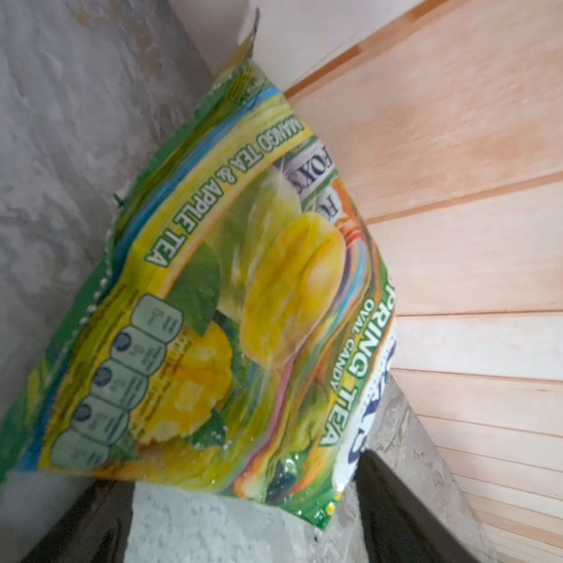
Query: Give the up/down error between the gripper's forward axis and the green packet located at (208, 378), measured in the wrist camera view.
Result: 2.9 cm up
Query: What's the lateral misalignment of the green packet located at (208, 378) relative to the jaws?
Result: 0.9 cm to the left
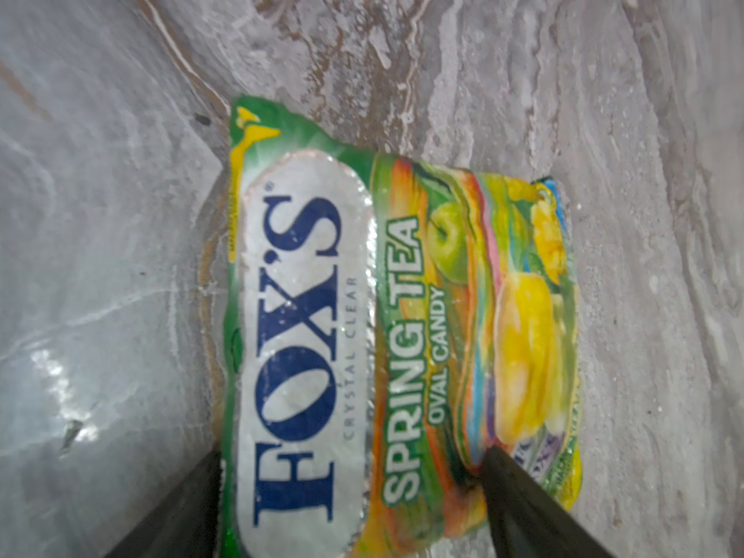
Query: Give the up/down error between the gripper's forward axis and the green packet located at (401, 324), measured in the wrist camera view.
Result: 4.2 cm up
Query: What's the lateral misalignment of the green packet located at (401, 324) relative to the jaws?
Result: 1.4 cm to the right
